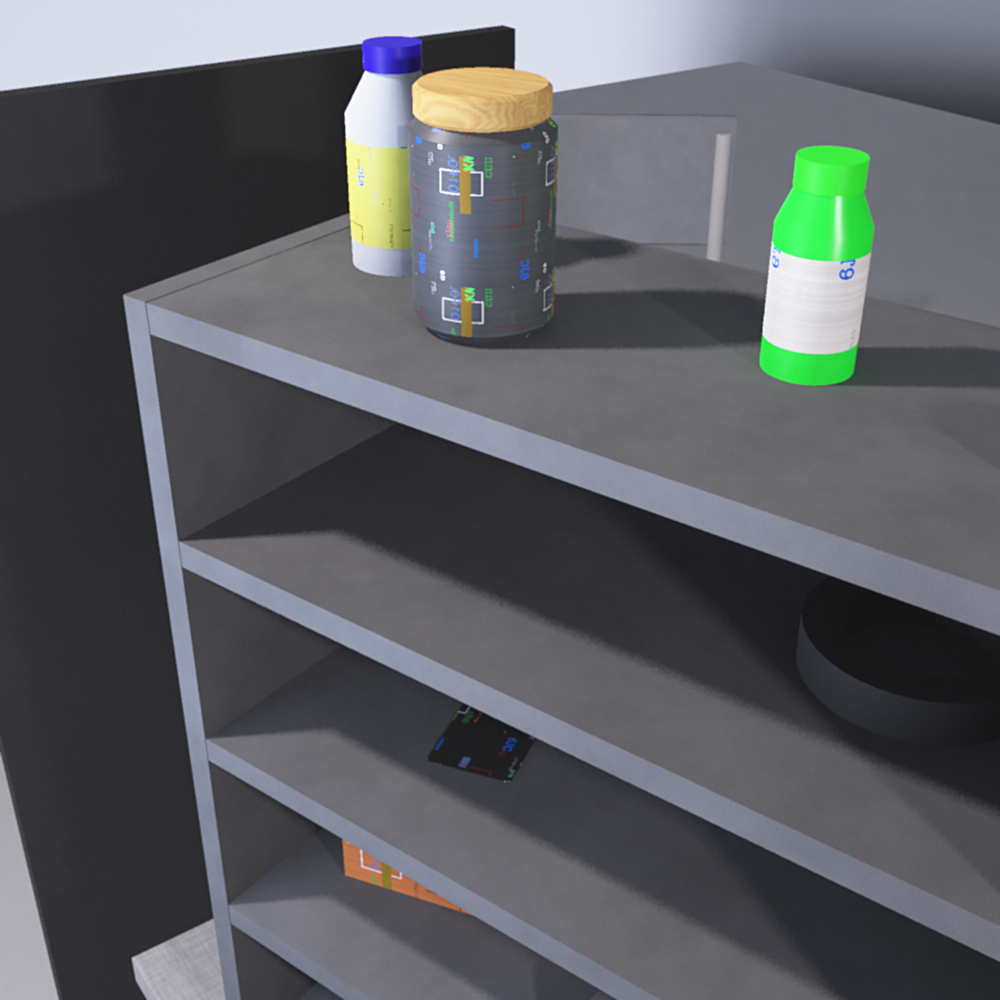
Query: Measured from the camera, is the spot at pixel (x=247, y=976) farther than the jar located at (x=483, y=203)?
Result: Yes
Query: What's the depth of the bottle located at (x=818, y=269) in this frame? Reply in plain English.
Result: 0.567 metres or so.
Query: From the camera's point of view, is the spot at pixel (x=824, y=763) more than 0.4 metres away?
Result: Yes
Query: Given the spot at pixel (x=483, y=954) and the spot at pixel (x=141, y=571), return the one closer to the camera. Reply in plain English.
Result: That's the spot at pixel (x=483, y=954).
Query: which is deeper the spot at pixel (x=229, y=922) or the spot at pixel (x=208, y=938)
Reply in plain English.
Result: The spot at pixel (x=208, y=938) is deeper.
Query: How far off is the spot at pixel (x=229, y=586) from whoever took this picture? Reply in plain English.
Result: Roughly 0.734 metres.
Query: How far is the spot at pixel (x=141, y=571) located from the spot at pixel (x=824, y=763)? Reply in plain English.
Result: They're about 0.796 metres apart.
